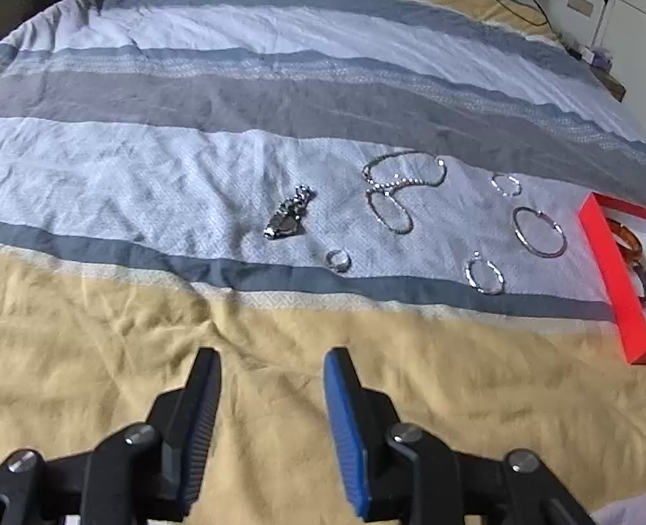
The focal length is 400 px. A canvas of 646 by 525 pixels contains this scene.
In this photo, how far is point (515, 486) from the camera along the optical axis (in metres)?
0.07

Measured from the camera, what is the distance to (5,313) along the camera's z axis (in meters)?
0.23

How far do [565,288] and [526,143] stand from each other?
255mm

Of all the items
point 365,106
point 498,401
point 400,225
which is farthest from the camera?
point 365,106

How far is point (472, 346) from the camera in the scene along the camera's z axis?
0.903ft

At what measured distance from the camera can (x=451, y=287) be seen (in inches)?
12.16

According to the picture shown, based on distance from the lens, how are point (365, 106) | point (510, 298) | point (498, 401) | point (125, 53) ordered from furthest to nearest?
1. point (125, 53)
2. point (365, 106)
3. point (510, 298)
4. point (498, 401)

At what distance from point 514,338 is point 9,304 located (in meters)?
0.39

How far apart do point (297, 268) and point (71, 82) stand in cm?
46.4

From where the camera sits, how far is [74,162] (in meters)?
0.34

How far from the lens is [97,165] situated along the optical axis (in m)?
0.35

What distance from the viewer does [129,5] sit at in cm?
78.6

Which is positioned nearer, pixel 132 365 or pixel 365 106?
pixel 132 365

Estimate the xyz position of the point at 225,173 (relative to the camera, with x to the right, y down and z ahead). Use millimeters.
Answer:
(-90, -83, 360)

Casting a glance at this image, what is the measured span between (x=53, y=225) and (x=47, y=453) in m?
0.20

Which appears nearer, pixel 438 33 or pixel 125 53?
pixel 125 53

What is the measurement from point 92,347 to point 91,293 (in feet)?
0.15

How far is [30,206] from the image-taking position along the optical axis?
29.4cm

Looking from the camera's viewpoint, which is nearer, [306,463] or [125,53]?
[306,463]

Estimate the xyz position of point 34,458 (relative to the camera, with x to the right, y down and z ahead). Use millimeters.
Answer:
(-59, 42, 59)

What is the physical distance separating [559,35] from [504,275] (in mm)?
2051

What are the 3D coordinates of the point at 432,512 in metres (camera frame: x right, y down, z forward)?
(0.021, 0.045, 0.060)

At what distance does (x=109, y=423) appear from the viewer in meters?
0.20
